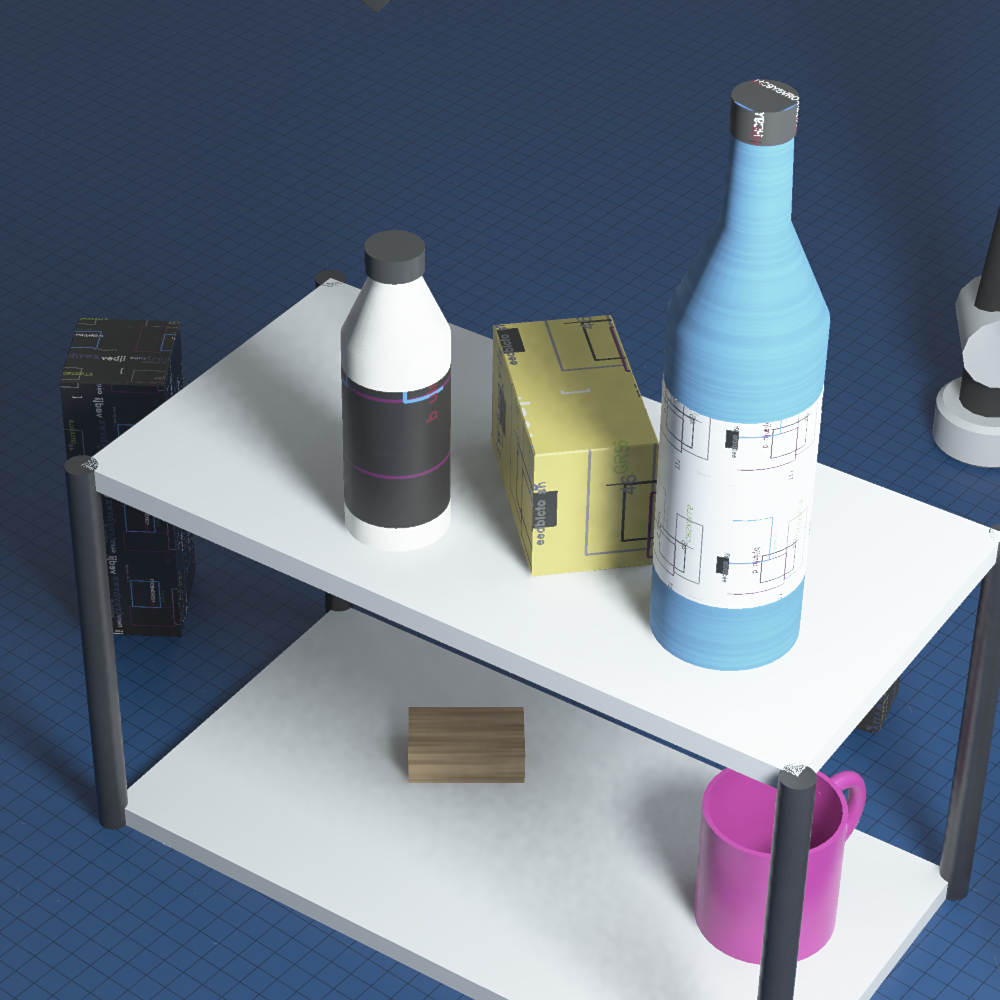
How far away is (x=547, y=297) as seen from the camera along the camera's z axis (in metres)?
2.168

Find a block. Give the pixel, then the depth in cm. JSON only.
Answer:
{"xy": [466, 745], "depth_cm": 170.8}

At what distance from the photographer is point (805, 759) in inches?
53.86

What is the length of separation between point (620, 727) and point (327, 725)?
179mm

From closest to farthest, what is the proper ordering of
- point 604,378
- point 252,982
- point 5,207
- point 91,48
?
point 604,378 < point 252,982 < point 5,207 < point 91,48

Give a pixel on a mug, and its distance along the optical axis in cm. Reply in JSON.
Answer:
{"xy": [746, 871], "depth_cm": 156.1}

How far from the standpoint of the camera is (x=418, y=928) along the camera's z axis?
1619 millimetres

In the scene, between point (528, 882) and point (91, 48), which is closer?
point (528, 882)

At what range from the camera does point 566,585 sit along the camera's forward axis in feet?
4.829

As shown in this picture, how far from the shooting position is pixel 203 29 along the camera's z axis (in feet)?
8.215

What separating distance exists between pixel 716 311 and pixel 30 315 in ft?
3.105

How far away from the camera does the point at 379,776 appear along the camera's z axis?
67.70 inches

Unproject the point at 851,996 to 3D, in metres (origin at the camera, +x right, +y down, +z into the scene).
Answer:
(0.194, 0.274, 1.582)

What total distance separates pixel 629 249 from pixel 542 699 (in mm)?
553

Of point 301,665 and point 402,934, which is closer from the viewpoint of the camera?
point 402,934

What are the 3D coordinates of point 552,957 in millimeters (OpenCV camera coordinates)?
(29, 256, 1602)

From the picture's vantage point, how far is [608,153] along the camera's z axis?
7.681 feet

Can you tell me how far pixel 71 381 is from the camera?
1725 mm

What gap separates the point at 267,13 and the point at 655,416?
1.053 metres
